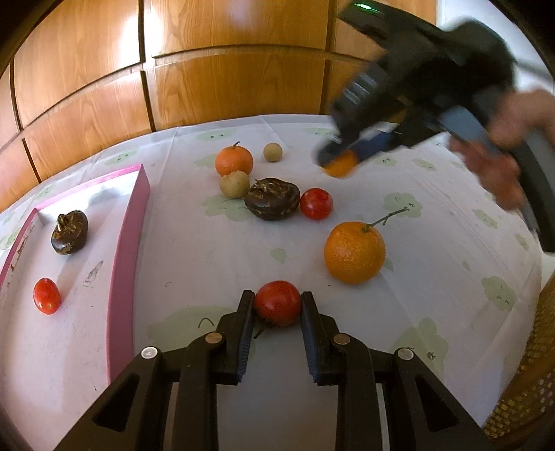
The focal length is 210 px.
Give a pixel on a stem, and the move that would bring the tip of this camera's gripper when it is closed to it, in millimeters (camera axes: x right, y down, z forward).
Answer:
(367,228), offset (57, -43, -8)

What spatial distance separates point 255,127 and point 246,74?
140mm

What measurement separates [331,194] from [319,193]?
0.134 feet

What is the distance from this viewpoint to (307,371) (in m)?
0.10

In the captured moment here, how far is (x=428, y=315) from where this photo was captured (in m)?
0.12

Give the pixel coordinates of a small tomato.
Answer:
(46, 296)

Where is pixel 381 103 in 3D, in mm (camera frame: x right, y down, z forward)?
(55, -72, 83)

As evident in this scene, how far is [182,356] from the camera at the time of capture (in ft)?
0.23

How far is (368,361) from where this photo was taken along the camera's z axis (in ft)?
0.20

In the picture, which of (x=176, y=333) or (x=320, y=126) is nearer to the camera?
(x=176, y=333)

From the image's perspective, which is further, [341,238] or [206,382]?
[341,238]

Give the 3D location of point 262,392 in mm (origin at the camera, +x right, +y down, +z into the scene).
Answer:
(-7, 76, 88)

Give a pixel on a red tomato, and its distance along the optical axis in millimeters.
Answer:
(316, 204), 167 millimeters

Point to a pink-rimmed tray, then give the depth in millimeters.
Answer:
(128, 222), 129 millimeters

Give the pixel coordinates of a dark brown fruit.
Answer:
[69, 231]

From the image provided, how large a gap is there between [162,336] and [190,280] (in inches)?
1.67

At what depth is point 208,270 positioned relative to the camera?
0.14 m

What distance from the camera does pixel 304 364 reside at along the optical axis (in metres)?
0.10

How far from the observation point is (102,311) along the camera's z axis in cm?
10.3

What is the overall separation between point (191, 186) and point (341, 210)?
15.3cm

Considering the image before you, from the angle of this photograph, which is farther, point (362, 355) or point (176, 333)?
point (176, 333)

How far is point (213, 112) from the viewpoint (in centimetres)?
37.3
